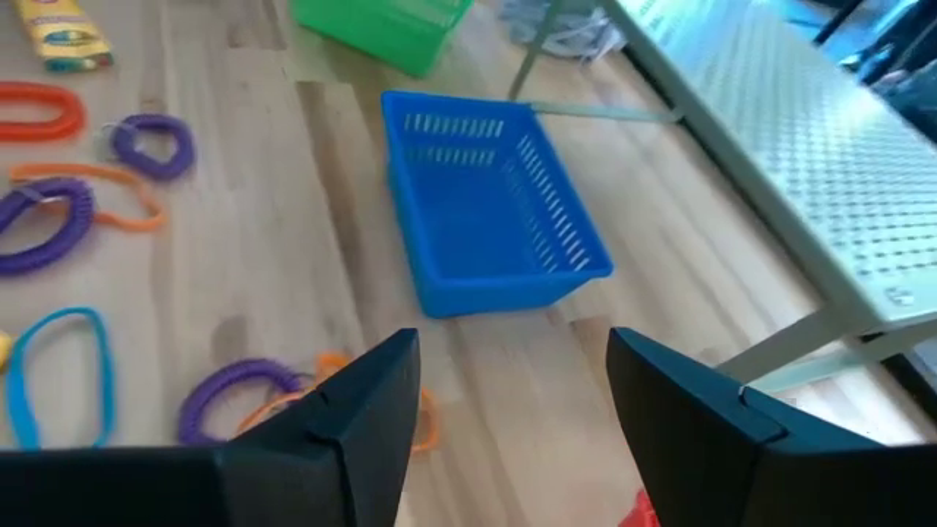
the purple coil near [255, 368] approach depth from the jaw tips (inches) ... 3.9
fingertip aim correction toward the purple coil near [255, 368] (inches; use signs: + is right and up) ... [-4.6, -2.8]
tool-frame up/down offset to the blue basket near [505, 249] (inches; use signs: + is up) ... -2.1
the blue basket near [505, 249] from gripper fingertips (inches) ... 8.9
